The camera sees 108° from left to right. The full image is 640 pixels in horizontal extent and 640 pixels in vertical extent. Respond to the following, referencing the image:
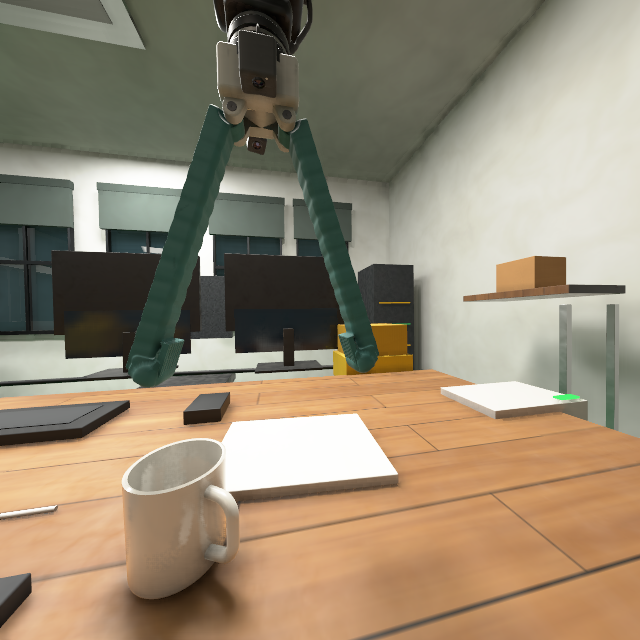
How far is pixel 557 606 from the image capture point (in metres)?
0.191

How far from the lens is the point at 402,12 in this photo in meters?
1.752

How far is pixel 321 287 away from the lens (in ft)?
3.681

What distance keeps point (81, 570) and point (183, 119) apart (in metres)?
3.779

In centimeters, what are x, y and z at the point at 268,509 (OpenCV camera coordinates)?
(-6.5, 23.9, 29.2)

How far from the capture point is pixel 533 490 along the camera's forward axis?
317 millimetres

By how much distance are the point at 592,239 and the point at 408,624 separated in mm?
2225

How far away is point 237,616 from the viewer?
0.616 feet

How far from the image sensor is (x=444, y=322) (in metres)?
2.755

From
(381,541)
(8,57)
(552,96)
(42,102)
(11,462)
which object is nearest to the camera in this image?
(381,541)

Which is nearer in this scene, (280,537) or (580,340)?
(280,537)

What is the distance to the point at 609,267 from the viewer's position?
1.394 meters

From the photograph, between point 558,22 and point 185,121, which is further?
point 185,121

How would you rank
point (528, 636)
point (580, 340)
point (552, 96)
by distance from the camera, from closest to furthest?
point (528, 636), point (580, 340), point (552, 96)

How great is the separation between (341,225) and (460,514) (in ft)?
12.632

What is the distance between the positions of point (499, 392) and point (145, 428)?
35.58 inches

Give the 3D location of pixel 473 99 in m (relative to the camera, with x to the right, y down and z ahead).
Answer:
(1.529, -2.197, 2.308)

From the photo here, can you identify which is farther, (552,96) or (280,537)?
(552,96)

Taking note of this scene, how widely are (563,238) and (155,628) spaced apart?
245.5 cm

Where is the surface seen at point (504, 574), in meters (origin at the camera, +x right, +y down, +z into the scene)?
(0.171, 0.237, 0.215)

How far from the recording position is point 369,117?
267.7 centimetres

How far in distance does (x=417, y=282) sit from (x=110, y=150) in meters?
4.571

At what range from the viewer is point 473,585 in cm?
20.7
